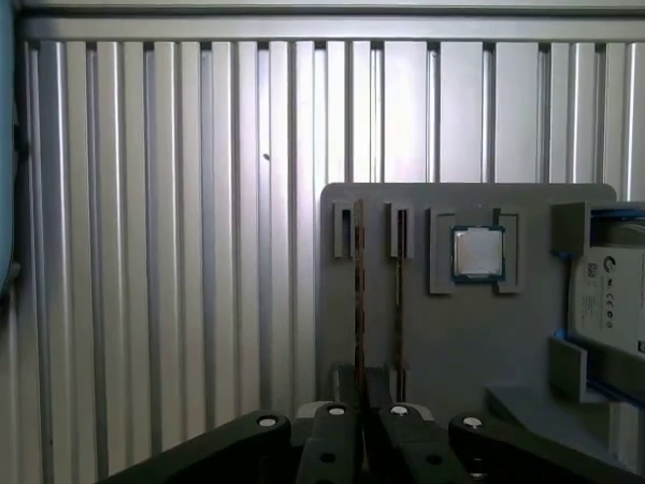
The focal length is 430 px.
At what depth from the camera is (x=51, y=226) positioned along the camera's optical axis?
0.980 ft

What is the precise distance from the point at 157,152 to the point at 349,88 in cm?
14.1

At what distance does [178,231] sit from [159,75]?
109 millimetres

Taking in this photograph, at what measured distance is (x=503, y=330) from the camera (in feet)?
0.963

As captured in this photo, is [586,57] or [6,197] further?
[586,57]

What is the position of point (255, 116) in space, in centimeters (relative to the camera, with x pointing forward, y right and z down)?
(29.7, -4.7, -8.7)

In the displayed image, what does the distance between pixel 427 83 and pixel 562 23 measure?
0.104m

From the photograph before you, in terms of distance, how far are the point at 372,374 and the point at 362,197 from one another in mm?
160

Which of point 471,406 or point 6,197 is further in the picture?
point 471,406

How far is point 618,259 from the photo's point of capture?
0.788 feet

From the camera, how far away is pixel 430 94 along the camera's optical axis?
296 millimetres

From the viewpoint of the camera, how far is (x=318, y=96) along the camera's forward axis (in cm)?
29.6

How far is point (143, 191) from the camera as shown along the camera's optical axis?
0.298 meters

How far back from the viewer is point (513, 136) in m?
0.296

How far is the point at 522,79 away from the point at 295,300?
8.77 inches

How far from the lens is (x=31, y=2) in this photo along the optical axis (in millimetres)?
292

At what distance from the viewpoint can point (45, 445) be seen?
0.306m

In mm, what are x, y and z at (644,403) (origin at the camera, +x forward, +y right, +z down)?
(222, 173, 87)

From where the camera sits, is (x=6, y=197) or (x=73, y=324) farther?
(x=73, y=324)

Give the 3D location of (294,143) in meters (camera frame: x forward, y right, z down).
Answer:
(0.297, -0.020, -0.068)

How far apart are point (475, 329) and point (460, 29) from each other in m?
0.209
